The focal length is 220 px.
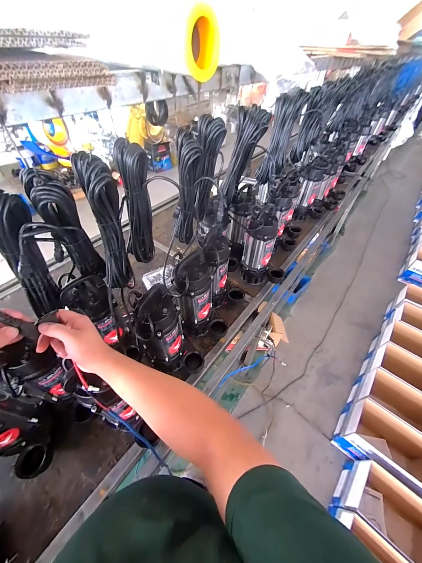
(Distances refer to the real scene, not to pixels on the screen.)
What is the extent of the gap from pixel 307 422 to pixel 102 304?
144.2 cm

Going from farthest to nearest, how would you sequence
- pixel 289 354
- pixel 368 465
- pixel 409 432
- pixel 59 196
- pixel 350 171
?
1. pixel 350 171
2. pixel 289 354
3. pixel 409 432
4. pixel 368 465
5. pixel 59 196

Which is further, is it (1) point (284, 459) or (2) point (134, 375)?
(1) point (284, 459)

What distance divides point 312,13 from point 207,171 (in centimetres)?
214.8

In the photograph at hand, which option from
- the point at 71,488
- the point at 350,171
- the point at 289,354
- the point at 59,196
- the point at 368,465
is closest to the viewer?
the point at 59,196

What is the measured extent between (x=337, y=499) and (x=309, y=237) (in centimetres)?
141.3

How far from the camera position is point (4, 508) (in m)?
0.570

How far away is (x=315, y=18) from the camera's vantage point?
67.68 inches

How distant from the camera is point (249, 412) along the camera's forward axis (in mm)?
1422

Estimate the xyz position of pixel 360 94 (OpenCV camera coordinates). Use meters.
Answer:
(1.189, -1.481, 1.716)

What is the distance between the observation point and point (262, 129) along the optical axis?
2.753 feet

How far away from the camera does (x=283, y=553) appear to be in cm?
19.1

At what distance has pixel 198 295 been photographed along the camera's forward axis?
28.22 inches

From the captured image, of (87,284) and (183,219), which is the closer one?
(87,284)

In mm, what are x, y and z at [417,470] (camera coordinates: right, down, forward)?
(1114, 1019, 1168)

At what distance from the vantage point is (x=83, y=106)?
1.419 ft

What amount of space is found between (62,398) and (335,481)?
1454mm

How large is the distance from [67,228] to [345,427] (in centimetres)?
161.0

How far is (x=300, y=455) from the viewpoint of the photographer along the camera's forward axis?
1.258m

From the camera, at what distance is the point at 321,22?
1.719 metres

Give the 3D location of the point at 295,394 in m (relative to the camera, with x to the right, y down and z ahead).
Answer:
(0.589, 0.782, 1.501)

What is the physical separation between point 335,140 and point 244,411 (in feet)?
6.706
